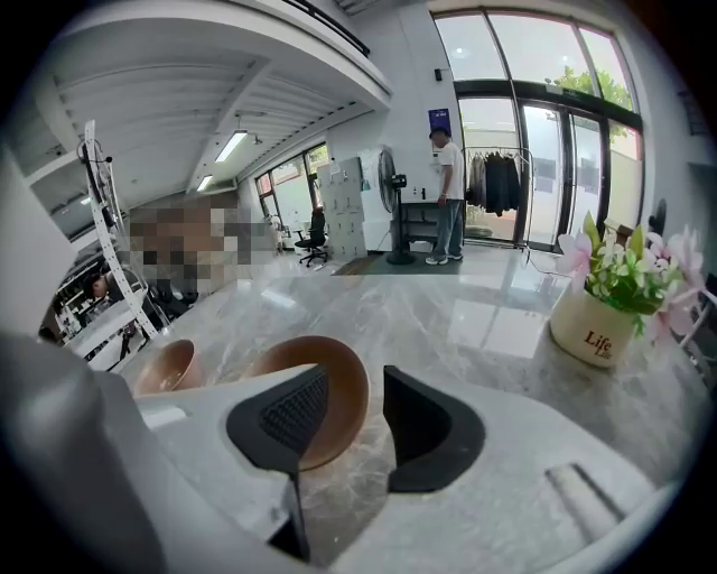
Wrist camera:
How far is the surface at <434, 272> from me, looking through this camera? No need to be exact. 6 ft
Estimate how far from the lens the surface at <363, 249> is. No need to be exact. 10 ft
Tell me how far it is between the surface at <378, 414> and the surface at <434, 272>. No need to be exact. 7 ft
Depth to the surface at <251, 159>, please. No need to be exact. 12 ft
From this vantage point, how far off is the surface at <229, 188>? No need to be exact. 14 ft
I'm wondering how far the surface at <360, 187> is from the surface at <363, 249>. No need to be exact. 3 ft
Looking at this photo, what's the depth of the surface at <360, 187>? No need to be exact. 8 ft
